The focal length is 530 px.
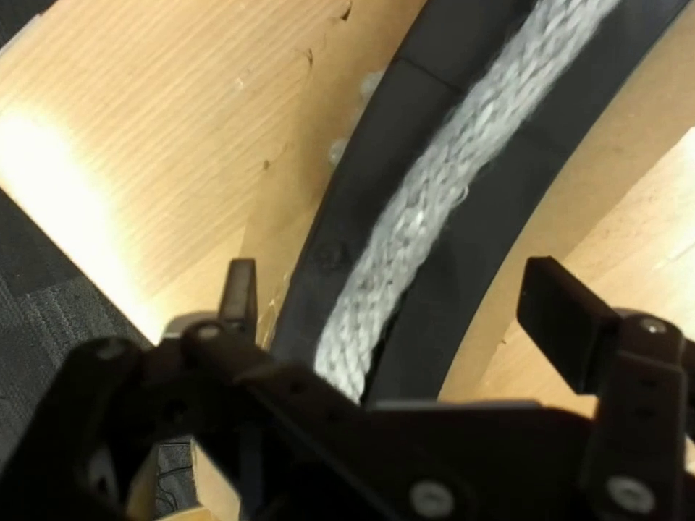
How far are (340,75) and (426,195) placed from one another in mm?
79

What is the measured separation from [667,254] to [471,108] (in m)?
0.15

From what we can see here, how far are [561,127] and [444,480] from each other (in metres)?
0.14

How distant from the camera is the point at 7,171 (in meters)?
0.23

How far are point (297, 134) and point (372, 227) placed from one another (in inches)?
2.82

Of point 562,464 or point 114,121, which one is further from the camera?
point 114,121

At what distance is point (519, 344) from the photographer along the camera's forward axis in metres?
0.27

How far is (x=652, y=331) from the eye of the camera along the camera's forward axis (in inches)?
4.71

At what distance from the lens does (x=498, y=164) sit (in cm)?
18.1

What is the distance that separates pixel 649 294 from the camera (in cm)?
26.7

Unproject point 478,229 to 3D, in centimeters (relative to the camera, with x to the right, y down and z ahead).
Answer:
(4.5, -1.1, 18.6)

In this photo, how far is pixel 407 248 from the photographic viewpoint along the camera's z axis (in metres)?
0.18

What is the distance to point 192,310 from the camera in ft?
0.83

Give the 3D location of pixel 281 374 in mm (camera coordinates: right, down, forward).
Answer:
(-12, 21, 96)

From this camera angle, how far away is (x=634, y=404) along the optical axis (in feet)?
0.29

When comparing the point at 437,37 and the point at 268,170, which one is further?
the point at 268,170

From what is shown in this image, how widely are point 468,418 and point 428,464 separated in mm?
21

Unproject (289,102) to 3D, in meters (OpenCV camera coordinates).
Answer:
(-0.026, -0.071, 0.234)

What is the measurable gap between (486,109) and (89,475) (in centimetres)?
15.2

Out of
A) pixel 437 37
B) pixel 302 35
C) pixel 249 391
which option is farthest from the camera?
pixel 302 35

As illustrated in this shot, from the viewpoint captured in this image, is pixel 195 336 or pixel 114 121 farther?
pixel 114 121

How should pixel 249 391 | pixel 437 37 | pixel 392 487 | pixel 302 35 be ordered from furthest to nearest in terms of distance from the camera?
pixel 302 35 → pixel 437 37 → pixel 249 391 → pixel 392 487

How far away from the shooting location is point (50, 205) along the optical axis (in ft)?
0.78
